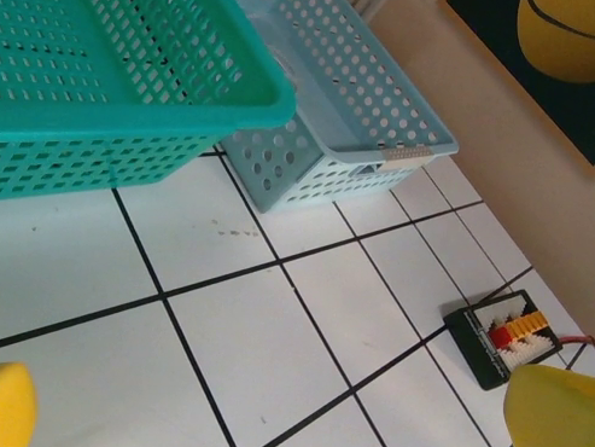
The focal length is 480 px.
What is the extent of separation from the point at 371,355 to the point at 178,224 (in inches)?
6.57

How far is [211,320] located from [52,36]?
23.8 centimetres

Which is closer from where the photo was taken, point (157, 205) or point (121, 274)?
point (121, 274)

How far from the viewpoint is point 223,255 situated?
1.045 feet

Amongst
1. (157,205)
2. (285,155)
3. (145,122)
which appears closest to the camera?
(145,122)

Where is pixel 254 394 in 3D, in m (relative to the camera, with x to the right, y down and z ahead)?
(-0.025, 0.098, 0.274)

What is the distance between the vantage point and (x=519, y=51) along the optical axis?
65.3cm

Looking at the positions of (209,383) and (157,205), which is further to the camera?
(157,205)

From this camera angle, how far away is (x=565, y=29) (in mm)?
608

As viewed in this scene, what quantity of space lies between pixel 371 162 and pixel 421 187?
0.238 metres

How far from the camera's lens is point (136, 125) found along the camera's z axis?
0.187 meters

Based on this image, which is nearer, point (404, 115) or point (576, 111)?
point (404, 115)

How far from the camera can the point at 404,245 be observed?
18.22 inches

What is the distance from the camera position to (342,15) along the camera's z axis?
1.679 feet

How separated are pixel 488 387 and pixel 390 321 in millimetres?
103

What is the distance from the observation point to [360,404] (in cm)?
31.9

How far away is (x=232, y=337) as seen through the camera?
0.939ft

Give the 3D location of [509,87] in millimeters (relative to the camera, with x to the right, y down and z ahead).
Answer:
(289, -185, 666)

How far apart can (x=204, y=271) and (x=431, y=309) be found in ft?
0.726

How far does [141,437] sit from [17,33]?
0.278m

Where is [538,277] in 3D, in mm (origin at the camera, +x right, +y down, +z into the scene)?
(295, 66, 606)

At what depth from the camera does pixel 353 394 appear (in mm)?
319

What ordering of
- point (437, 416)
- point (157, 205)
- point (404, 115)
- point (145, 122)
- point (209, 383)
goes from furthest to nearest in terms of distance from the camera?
point (404, 115), point (437, 416), point (157, 205), point (209, 383), point (145, 122)
